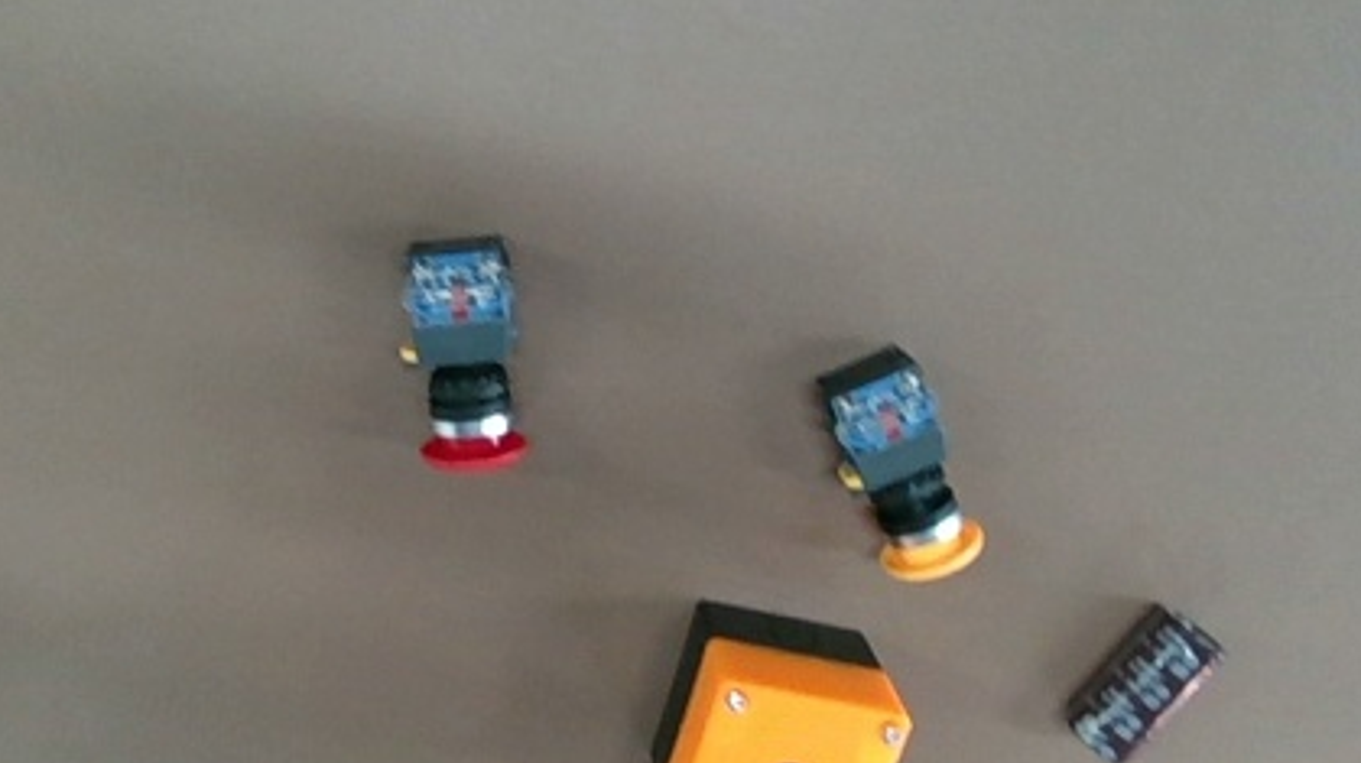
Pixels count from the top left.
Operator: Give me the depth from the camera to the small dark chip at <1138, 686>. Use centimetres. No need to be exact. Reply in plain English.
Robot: The small dark chip at <1138, 686> is at a depth of 50 cm.
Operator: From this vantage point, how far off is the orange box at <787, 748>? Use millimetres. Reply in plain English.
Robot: The camera is separated from the orange box at <787, 748> by 453 mm.
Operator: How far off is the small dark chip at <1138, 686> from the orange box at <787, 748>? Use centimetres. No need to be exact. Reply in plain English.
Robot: distance from the orange box at <787, 748> to the small dark chip at <1138, 686> is roughly 15 cm
